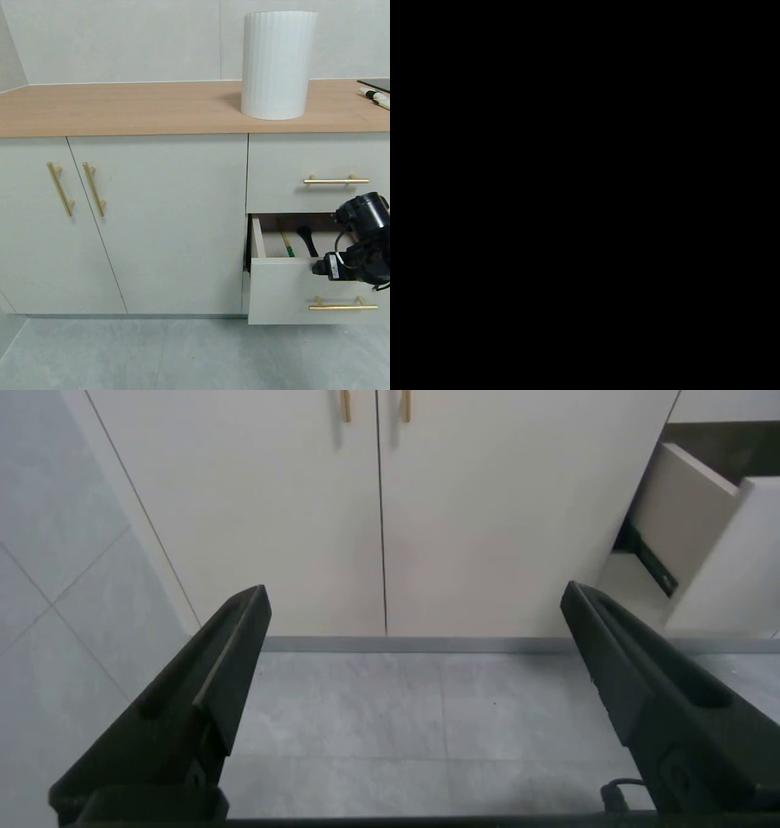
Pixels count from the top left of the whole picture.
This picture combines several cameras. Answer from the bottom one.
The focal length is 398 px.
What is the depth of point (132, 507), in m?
0.660
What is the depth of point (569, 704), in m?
0.902
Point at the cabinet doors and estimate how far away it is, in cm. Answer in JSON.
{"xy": [488, 500], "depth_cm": 65.7}
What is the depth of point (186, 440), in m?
0.588
